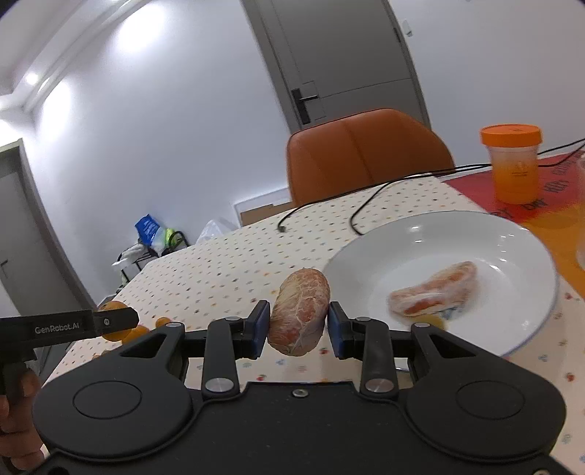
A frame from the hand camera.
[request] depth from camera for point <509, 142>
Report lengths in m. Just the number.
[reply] 0.262
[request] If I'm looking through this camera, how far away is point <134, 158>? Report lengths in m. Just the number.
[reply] 1.675
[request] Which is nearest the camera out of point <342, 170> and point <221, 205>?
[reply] point <342, 170>
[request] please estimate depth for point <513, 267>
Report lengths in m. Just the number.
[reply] 0.186
